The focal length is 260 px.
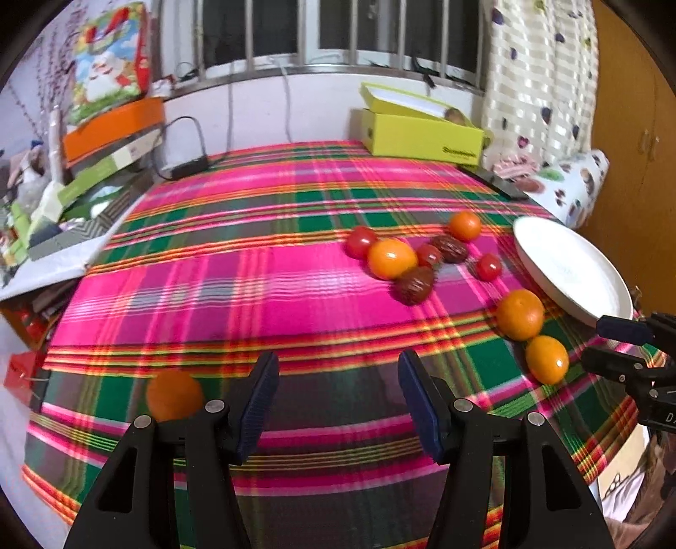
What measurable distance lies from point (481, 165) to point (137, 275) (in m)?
0.904

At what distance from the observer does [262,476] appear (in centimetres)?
10.6

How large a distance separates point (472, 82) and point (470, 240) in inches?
30.15

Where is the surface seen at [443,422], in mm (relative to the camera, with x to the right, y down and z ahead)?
(33, 42, 68)

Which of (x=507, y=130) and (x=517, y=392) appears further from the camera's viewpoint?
(x=507, y=130)

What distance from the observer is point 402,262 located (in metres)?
0.199

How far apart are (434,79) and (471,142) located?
0.290m

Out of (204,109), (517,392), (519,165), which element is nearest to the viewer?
(517,392)

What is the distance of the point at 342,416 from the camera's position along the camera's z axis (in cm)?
13.4

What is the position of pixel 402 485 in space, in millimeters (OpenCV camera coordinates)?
(34, 103, 103)

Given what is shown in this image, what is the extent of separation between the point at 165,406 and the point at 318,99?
0.736 metres

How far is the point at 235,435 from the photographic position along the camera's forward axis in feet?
0.214

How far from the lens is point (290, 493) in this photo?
100 millimetres

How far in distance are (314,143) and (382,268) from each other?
52.8 cm

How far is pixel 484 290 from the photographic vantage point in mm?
207

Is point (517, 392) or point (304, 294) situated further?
point (304, 294)

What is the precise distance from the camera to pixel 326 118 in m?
0.612

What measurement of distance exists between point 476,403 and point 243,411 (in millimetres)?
136

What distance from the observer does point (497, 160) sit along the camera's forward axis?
66.3 cm

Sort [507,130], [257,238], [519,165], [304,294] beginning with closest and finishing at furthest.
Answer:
[304,294]
[257,238]
[507,130]
[519,165]

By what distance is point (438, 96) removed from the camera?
584mm

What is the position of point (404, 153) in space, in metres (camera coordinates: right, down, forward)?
(0.144, -0.289, 0.499)
